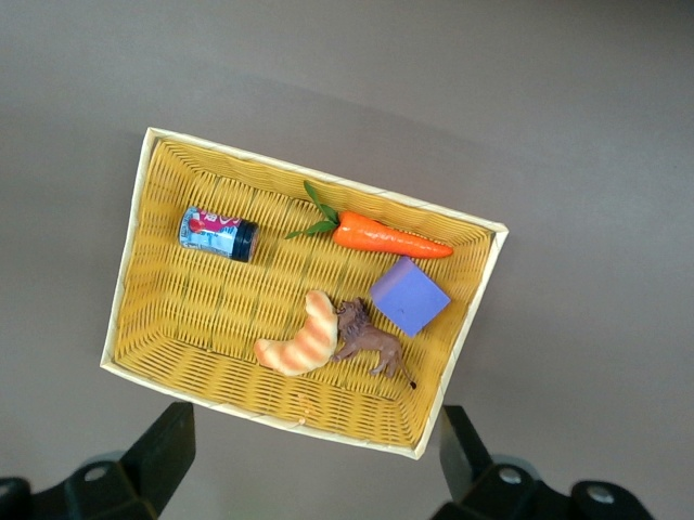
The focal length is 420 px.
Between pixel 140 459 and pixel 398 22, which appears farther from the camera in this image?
pixel 398 22

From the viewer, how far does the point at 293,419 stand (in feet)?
1.587

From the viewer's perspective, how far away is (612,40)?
471 mm

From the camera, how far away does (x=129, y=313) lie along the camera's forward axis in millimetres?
482

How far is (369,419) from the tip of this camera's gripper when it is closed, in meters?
0.370

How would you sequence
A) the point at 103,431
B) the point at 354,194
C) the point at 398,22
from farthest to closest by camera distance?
the point at 103,431, the point at 398,22, the point at 354,194

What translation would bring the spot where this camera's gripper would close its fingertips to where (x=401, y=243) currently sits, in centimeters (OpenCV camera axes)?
(7.0, -8.1, 31.8)

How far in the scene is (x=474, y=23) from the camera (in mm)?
466

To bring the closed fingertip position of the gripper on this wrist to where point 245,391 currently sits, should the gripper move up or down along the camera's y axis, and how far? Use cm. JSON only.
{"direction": "down", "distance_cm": 9.6}

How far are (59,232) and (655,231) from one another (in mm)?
731

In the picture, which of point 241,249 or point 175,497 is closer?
point 241,249

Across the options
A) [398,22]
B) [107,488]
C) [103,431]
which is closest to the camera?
[107,488]

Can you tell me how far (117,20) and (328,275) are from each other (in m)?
0.373

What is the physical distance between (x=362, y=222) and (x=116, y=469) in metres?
0.386

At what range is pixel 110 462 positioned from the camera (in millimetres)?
109

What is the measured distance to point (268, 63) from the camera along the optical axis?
0.473m

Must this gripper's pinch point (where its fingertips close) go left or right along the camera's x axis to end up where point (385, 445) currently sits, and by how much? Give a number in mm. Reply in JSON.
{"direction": "right", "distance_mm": 52}

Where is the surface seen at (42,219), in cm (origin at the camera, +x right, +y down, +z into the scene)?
(-37.3, -5.1, 50.5)

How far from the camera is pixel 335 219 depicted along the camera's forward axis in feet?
1.585

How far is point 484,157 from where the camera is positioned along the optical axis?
19.43 inches

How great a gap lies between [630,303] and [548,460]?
0.238 metres

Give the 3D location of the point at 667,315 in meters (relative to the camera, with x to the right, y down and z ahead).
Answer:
(0.406, 0.069, 0.531)

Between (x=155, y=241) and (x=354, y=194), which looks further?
(x=155, y=241)

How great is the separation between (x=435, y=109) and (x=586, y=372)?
38.7 centimetres

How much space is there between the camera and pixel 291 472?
569 millimetres

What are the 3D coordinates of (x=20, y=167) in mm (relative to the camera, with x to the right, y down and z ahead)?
(-391, -112, 493)

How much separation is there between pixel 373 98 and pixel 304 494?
527 mm
